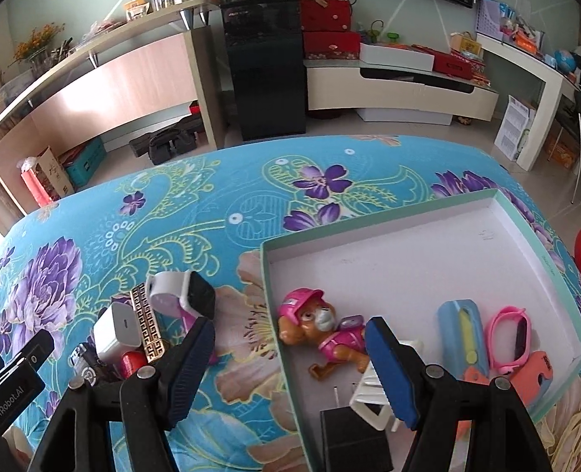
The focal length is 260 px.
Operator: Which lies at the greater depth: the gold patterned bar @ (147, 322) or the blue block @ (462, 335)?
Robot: the gold patterned bar
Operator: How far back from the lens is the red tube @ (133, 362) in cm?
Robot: 16.0 cm
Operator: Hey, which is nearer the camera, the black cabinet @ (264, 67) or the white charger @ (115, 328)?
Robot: the white charger
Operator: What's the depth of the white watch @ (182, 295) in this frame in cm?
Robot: 16.7 cm
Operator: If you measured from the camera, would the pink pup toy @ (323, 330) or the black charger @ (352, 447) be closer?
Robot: the black charger
